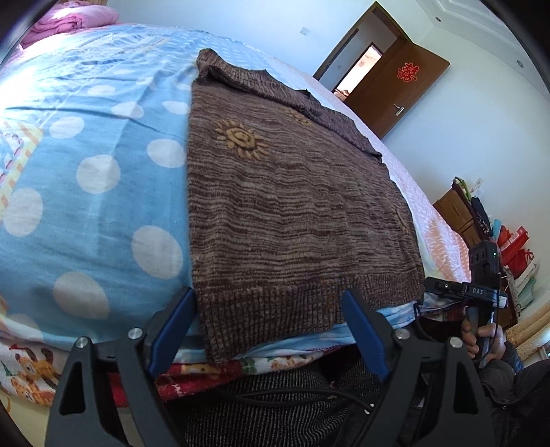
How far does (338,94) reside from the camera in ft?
12.675

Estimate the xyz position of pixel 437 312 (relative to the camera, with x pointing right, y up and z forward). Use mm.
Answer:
(333, -153, 293)

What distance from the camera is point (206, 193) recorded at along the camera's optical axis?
0.434ft

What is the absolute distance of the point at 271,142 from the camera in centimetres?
20.3

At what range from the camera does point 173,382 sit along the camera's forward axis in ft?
0.277

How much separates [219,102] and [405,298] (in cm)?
34.2

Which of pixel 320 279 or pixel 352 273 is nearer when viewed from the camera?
pixel 320 279

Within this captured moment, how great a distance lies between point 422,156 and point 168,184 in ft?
8.227

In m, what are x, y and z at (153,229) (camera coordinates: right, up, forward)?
(-0.063, 0.003, 0.104)

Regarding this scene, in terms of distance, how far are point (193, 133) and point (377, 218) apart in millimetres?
241

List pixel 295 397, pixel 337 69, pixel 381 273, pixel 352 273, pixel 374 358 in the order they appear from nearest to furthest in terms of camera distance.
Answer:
pixel 374 358 < pixel 295 397 < pixel 352 273 < pixel 381 273 < pixel 337 69

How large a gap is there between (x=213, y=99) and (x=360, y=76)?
492.1 centimetres

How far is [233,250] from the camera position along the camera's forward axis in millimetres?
128

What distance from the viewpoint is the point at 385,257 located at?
0.230 meters

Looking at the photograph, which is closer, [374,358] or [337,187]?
[374,358]

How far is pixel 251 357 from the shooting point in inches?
4.92

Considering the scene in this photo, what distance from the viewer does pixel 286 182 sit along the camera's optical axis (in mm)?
182
